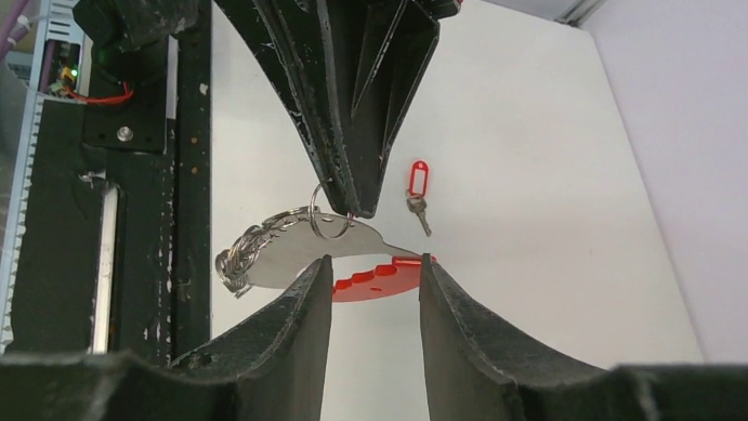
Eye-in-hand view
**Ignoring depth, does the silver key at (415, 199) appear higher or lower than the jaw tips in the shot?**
Higher.

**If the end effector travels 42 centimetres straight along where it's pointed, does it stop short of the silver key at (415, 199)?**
No.

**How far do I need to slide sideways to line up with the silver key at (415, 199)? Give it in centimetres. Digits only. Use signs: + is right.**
4.6

